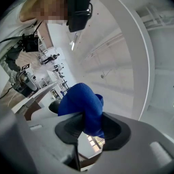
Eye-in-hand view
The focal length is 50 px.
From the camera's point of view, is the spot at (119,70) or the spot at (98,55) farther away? Farther: the spot at (98,55)
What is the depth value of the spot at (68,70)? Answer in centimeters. The spot at (68,70) sits about 635 cm away.
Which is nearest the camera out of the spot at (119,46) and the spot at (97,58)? Going with the spot at (119,46).
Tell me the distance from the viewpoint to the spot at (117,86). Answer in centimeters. I'd estimate 265 cm.
